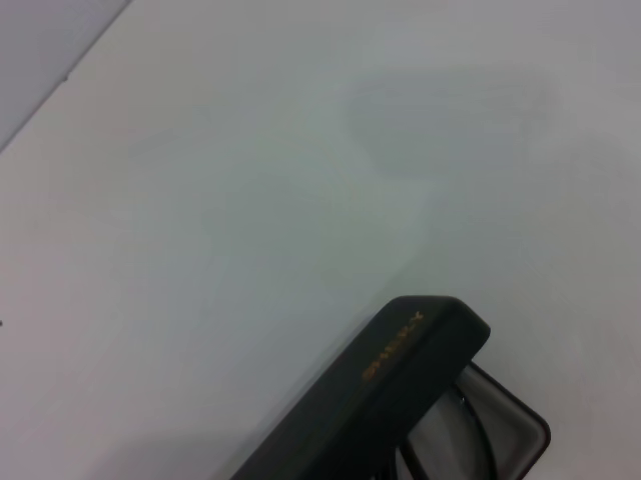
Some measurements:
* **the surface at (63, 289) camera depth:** 30.5 cm.
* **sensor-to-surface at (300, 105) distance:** 32.7 cm.
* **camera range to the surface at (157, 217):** 31.3 cm.
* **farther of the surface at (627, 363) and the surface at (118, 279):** The surface at (118, 279).
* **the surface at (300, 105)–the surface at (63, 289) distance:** 15.4 cm.
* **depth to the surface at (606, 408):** 25.0 cm.
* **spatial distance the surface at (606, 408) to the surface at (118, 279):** 22.7 cm.
